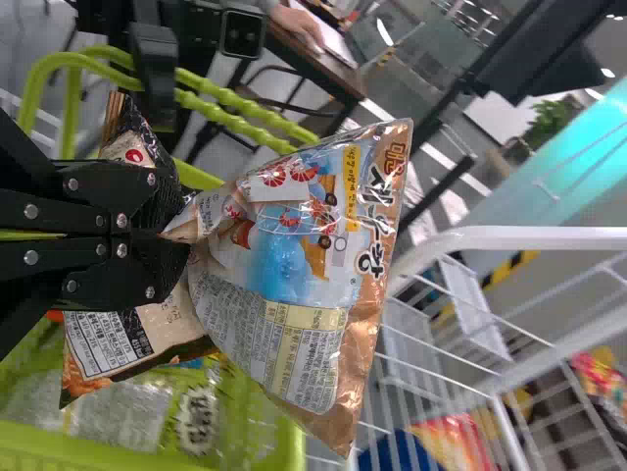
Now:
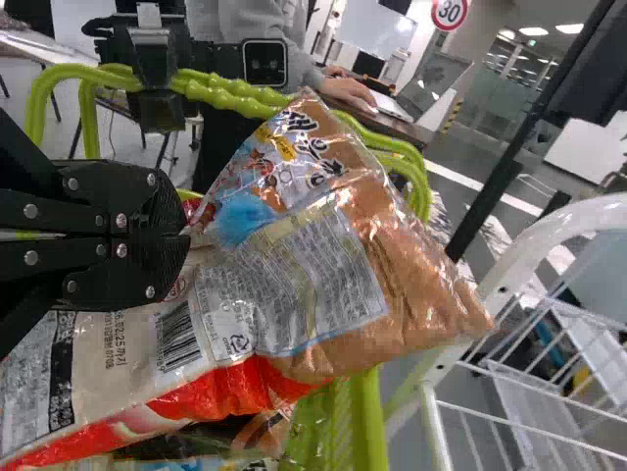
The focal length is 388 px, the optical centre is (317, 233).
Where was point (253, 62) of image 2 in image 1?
[232, 31]
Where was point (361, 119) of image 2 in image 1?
[306, 57]
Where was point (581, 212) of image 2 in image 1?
[464, 237]
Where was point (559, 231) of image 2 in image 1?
[448, 247]
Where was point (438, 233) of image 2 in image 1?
hidden
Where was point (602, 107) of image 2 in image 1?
[518, 89]
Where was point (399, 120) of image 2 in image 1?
[343, 64]
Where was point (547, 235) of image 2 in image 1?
[439, 248]
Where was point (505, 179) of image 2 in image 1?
[425, 134]
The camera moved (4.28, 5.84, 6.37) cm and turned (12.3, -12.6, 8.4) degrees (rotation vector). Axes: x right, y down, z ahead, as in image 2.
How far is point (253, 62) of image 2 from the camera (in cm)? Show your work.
Match in image 1: (232, 31)
Lens distortion: small
Corrected for the turn = (232, 31) rotated by (-12.3, 12.6, -8.4) degrees = (302, 138)
Shift in y = 138 - 62 = 76 px
Pixels from centre = 138 - 233 = -95 px
Depth = (focal length * move down - pixels from centre * move ahead) / shift = (388 * 5.84 - (-95) * 6.37) / 76 = (2265.92 - (-605.15)) / 76 = 2871.07 / 76 = 37.8 cm
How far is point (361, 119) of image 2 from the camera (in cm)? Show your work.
Match in image 1: (306, 57)
Lens distortion: small
Corrected for the turn = (306, 57) rotated by (-12.3, 12.6, -8.4) degrees = (372, 146)
Shift in y = 146 - 119 = 27 px
Pixels from centre = 146 - 233 = -87 px
Depth = (focal length * move down - pixels from centre * move ahead) / shift = (388 * 5.84 - (-87) * 6.37) / 27 = (2265.92 - (-554.19)) / 27 = 2820.11 / 27 = 104.4 cm
